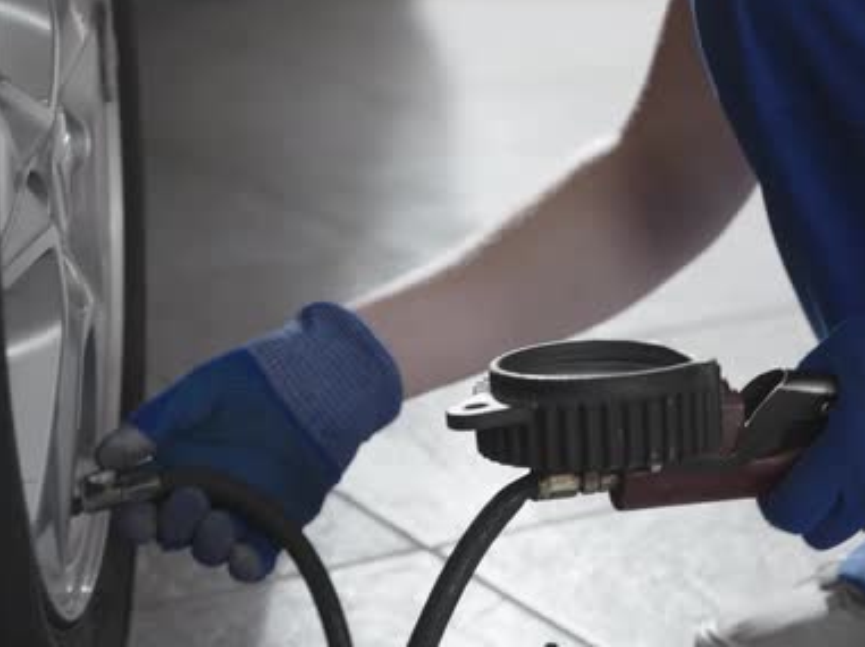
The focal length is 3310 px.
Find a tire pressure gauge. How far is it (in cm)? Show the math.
Pixel: (639, 423)
Edge pixels: (448, 414), (816, 432)
Size in pixels = √((816 − 448)² + (432 − 414)²) = 368 px
Real size ≈ 18.3 cm
Distance = focal length × real size ÷ size in pixels = 3310 × 18.3 ÷ 368 = 164.6 cm
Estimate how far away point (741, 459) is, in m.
1.737
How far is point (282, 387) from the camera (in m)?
1.841
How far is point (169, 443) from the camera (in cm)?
184.1
